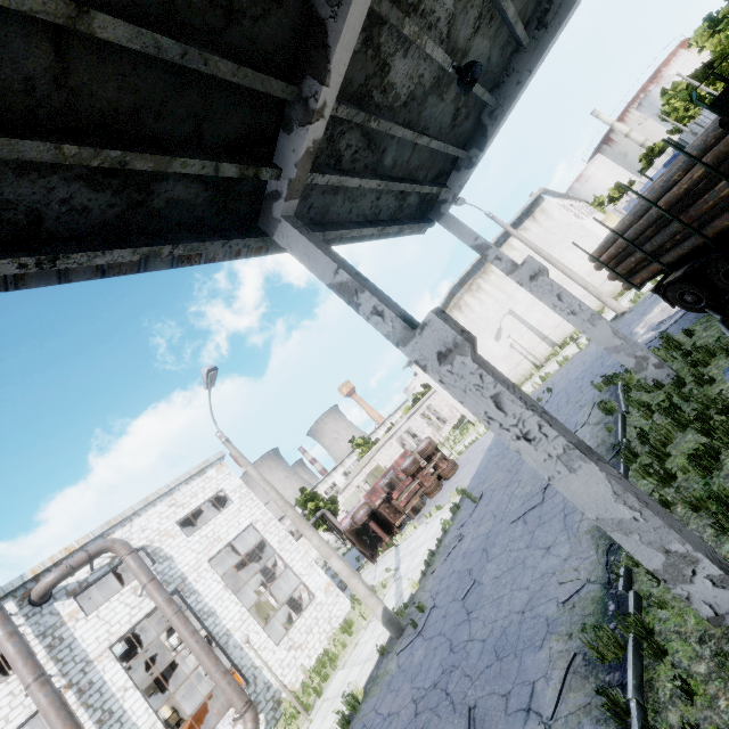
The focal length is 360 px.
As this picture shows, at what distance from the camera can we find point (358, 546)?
22906mm

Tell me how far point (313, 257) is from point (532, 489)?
10.2 meters

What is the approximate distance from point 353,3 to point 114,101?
276 cm

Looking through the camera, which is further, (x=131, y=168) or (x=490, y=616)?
(x=490, y=616)

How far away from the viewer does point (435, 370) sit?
5.00 metres

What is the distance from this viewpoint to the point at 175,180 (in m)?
4.40

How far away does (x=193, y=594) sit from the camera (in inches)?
660

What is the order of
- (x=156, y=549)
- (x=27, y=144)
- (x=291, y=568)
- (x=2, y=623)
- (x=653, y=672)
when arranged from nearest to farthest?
(x=27, y=144)
(x=653, y=672)
(x=2, y=623)
(x=156, y=549)
(x=291, y=568)

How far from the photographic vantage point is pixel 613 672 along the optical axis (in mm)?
4797

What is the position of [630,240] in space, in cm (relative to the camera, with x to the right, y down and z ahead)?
(752, -349, 1030)

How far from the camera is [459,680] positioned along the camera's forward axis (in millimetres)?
7297

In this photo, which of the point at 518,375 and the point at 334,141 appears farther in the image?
the point at 518,375

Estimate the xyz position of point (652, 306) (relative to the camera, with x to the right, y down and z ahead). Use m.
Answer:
(12.32, -2.46, 15.62)

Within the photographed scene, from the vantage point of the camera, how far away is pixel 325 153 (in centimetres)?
609

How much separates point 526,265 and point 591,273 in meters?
16.8

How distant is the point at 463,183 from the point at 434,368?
309 inches

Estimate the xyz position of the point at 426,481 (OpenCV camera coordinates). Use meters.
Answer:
(4.06, 7.63, 23.83)

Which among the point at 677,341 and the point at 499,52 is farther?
the point at 677,341

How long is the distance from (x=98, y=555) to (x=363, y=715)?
12671 mm

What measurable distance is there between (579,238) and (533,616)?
75.9 feet

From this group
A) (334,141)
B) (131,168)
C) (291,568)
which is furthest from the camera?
(291,568)

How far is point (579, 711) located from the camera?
15.7 feet

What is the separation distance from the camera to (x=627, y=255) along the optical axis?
11047 mm
